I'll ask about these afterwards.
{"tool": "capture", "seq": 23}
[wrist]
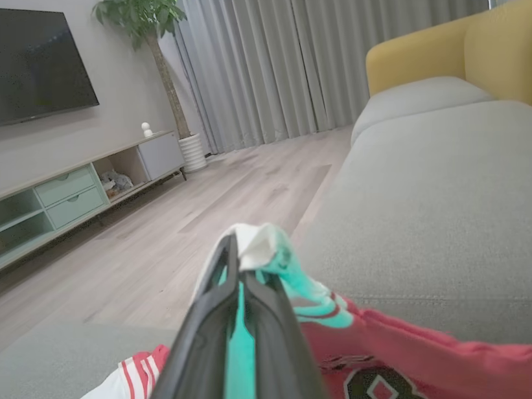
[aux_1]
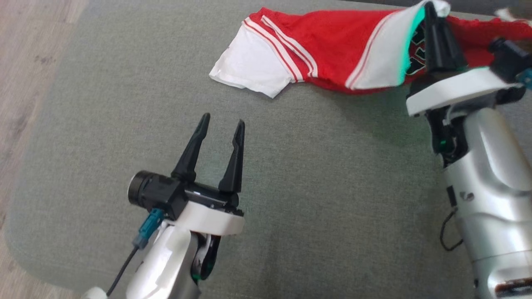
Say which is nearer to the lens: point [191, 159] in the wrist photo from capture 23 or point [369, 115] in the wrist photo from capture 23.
Point [369, 115] in the wrist photo from capture 23
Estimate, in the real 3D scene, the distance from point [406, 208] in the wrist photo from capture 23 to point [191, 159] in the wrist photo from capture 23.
2.92 metres
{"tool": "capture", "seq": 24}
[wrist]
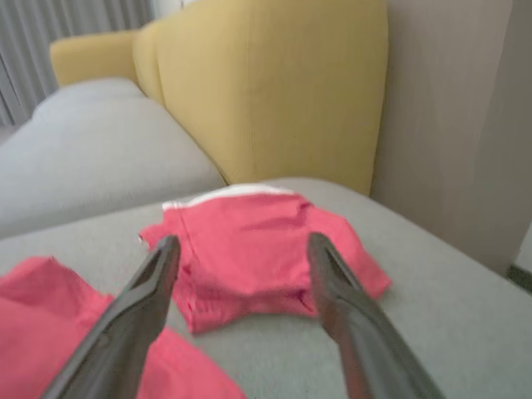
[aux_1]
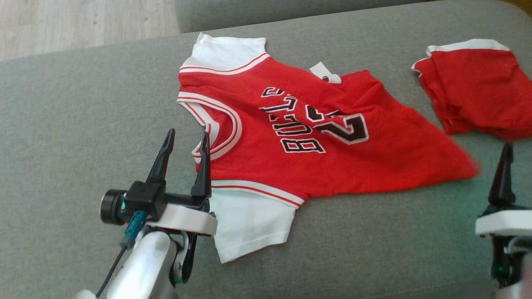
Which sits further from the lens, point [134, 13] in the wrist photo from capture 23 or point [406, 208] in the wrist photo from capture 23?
Point [134, 13] in the wrist photo from capture 23
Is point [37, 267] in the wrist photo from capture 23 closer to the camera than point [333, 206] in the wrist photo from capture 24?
No
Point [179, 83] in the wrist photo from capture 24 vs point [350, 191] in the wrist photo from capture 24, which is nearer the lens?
Point [350, 191] in the wrist photo from capture 24
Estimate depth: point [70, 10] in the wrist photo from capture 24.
2.82 metres
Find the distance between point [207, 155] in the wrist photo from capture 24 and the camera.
0.79 metres
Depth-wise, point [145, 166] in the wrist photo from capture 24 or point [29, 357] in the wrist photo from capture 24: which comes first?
Point [29, 357] in the wrist photo from capture 24
